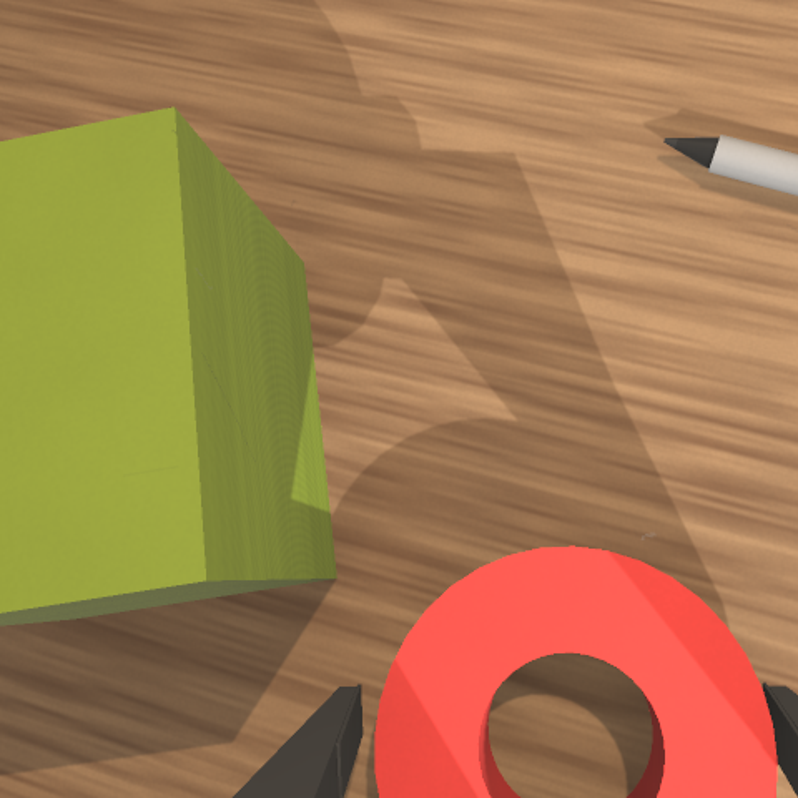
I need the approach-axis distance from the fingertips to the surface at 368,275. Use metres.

about 0.044 m

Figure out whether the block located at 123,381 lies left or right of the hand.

left

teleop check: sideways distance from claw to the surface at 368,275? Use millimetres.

left by 41 mm

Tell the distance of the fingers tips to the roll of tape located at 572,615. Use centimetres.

about 1.9 cm

